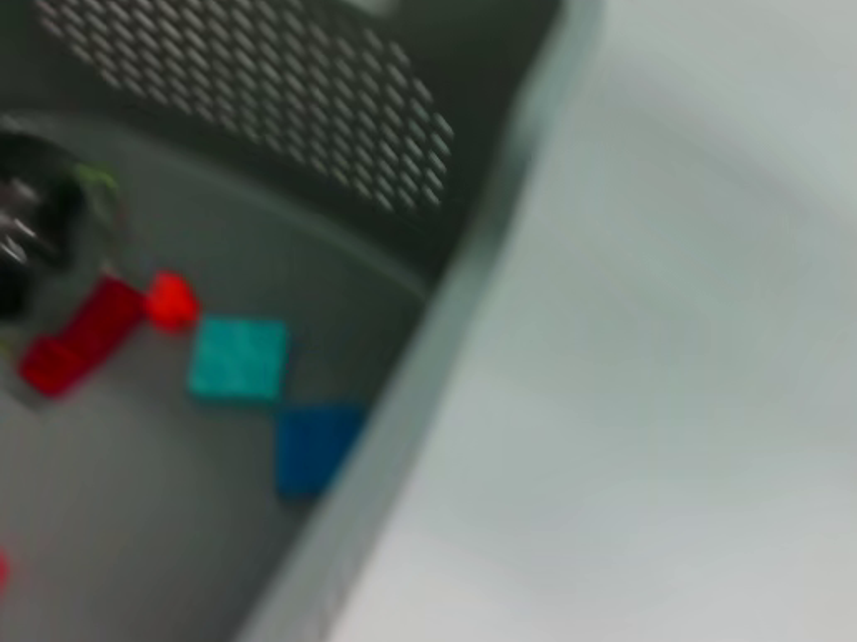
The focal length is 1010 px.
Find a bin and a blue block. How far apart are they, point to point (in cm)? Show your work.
Bin: pixel (316, 143), depth ≈ 38.4 cm
Blue block: pixel (238, 352), depth ≈ 37.4 cm
Offset in the image plane ≈ 8.3 cm
Depth offset = 38.4 - 37.4 = 1.0 cm
Total distance = √(offset in the image plane² + depth offset²) = √(8.3² + 1.0²) = 8.4 cm
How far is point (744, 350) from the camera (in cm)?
42.5
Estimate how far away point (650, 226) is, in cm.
44.8
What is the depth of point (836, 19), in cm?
53.0
